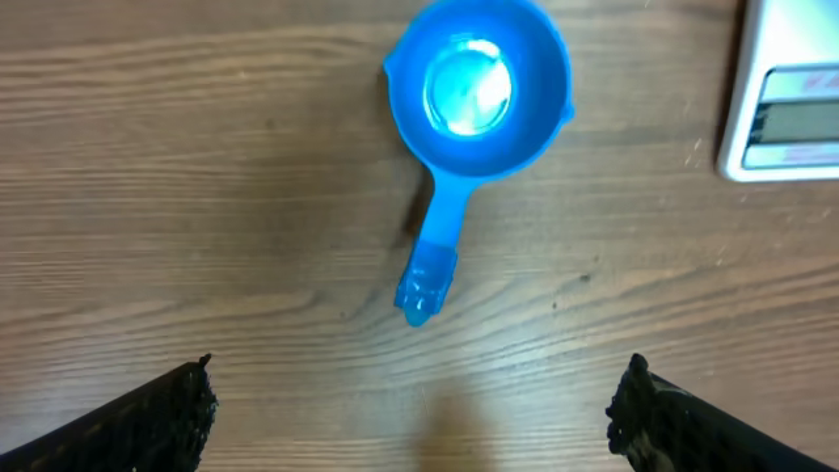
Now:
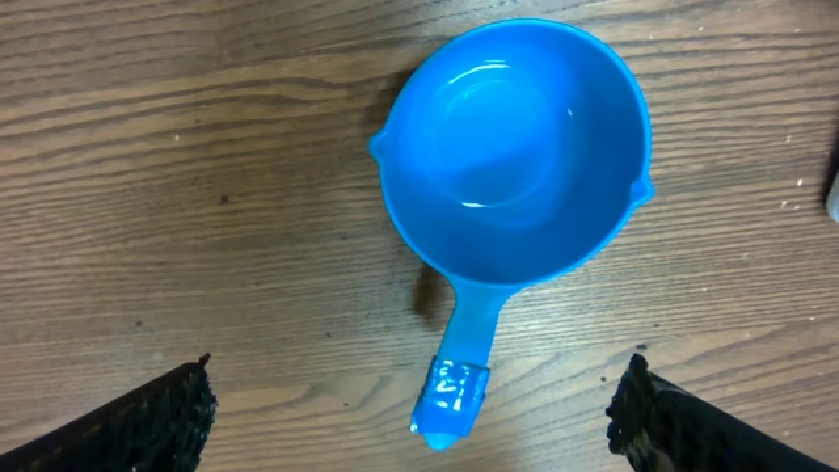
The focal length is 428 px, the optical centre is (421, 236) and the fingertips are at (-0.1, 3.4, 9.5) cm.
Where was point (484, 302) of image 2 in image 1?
[455, 191]
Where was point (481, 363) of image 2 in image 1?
[451, 246]
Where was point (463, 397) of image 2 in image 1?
[436, 278]
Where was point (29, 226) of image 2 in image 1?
[119, 135]
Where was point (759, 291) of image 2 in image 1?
[675, 234]
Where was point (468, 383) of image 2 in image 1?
[440, 264]
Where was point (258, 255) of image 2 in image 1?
[288, 171]
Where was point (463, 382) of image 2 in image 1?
[436, 263]
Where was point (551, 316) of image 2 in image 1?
[511, 243]
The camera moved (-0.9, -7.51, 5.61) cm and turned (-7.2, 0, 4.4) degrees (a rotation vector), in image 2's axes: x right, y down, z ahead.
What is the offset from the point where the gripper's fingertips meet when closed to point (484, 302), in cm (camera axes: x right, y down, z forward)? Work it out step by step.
Same point in image 1: (455, 191)
Lens distortion: small
Corrected for the turn = (455, 191) rotated by (7.2, 0, -4.4) degrees = (450, 133)
Disparity in y = 133 - 302 = -169 px
Pixels from centre = 133 - 236 = -103 px
Depth = (focal length × move down - pixels from centre × move ahead) / disparity = (428 × (-7.51) - (-103) × 5.61) / (-169) = (-3214.28 - (-577.83)) / (-169) = -2636.45 / (-169) = 15.6 cm
Right of the camera = (x - centre x) × depth / focal length = (484 - 421) × 15.6 / 428 = 2.3 cm
Down from the camera = (y - centre y) × depth / focal length = (302 - 236) × 15.6 / 428 = 2.4 cm
From the fingertips = (right, down, depth) - fingertips = (2.3, 2.4, 15.6) - (-0.1, 3.4, 9.5) = (2.4, -1.0, 6.1) cm
Between the fingers? no
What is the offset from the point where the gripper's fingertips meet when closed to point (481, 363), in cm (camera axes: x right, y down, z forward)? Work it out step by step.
Same point in image 1: (451, 246)
Lens distortion: small
Corrected for the turn = (451, 246) rotated by (7.2, 0, -4.4) degrees = (450, 190)
Disparity in y = 190 - 363 = -173 px
Pixels from centre = 190 - 236 = -46 px
Depth = (focal length × move down - pixels from centre × move ahead) / disparity = (428 × (-7.51) - (-46) × 5.61) / (-173) = (-3214.28 - (-258.06)) / (-173) = -2956.22 / (-173) = 17.1 cm
Right of the camera = (x - centre x) × depth / focal length = (481 - 421) × 17.1 / 428 = 2.4 cm
Down from the camera = (y - centre y) × depth / focal length = (363 - 236) × 17.1 / 428 = 5.1 cm
From the fingertips = (right, down, depth) - fingertips = (2.4, 5.1, 17.1) - (-0.1, 3.4, 9.5) = (2.5, 1.7, 7.6) cm
Between the fingers? no
